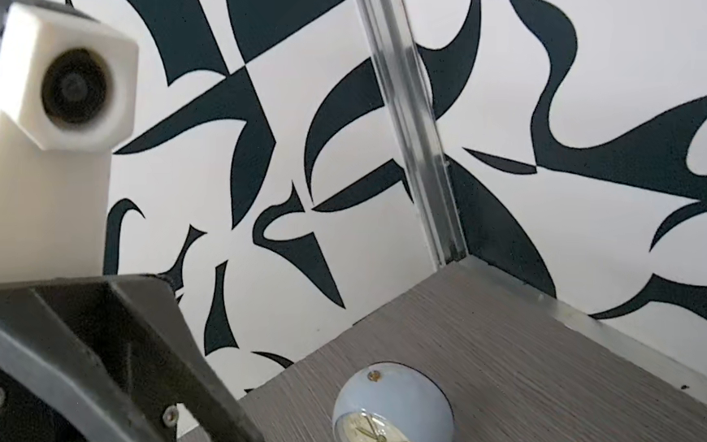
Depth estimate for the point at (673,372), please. 504 millimeters.
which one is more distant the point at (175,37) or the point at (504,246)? The point at (504,246).
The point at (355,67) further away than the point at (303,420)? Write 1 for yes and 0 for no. 1
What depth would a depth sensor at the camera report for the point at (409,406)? 402 millimeters.
